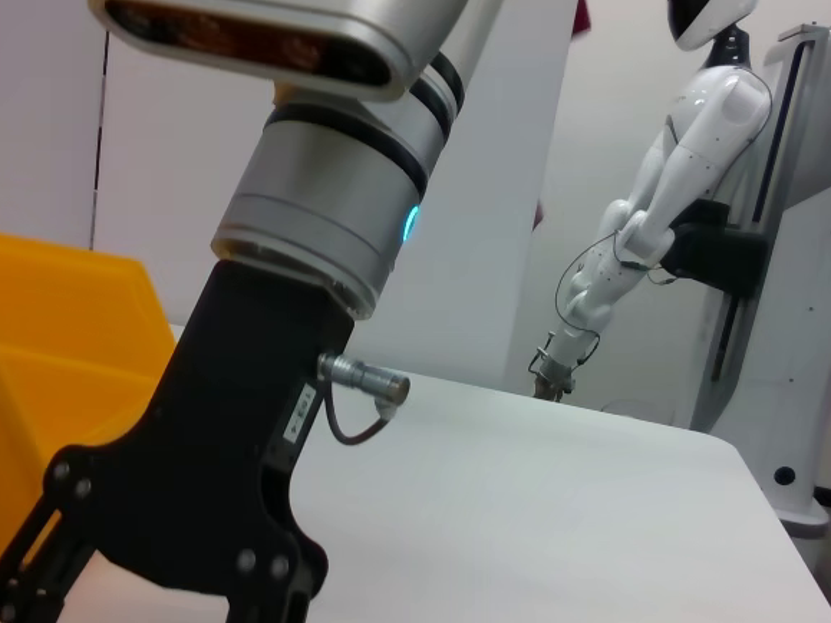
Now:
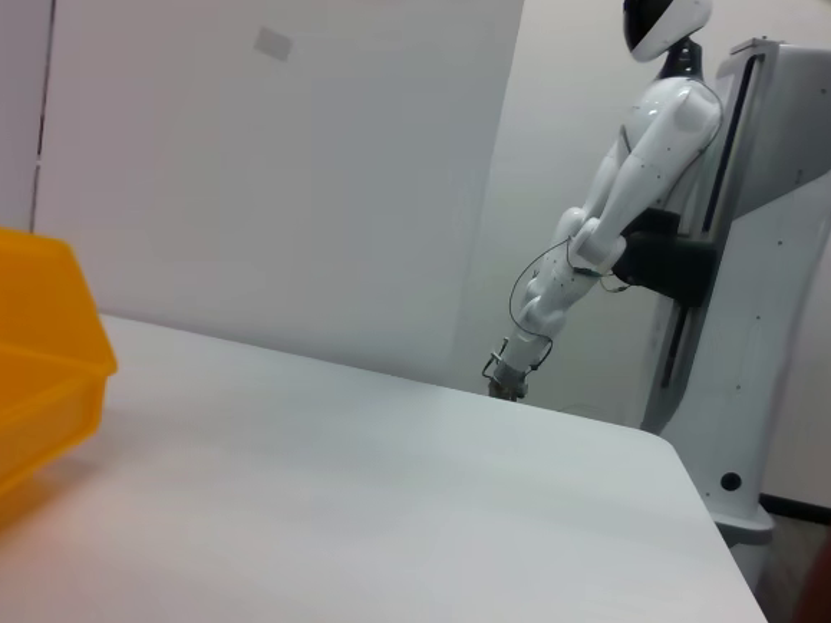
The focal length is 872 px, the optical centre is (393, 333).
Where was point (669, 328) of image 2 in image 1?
[719, 320]
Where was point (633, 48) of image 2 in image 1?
[678, 36]
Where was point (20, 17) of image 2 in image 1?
[79, 33]
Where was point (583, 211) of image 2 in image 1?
[628, 203]
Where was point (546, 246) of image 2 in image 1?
[591, 240]
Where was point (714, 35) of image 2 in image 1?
[762, 21]
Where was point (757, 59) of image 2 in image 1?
[806, 46]
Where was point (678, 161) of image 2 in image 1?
[727, 151]
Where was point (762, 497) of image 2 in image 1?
[817, 490]
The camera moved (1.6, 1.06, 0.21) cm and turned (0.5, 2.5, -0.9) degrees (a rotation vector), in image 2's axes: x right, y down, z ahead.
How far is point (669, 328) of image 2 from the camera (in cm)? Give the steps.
In image 1: (719, 320)
Lens distortion: small
Without the rotation = (719, 320) rotated by (-0.5, -2.5, 0.9) degrees = (676, 332)
Disparity in x = 676 − 669 = 7 px, too small to triangulate
Depth by eye ≈ 200.8 cm
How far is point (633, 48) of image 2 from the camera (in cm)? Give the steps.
In image 1: (678, 36)
Lens distortion: small
Without the rotation = (678, 36) rotated by (-0.5, -2.5, 0.9) degrees = (640, 52)
Disparity in x = 640 − 633 = 7 px, too small to triangulate
Depth by eye ≈ 200.1 cm
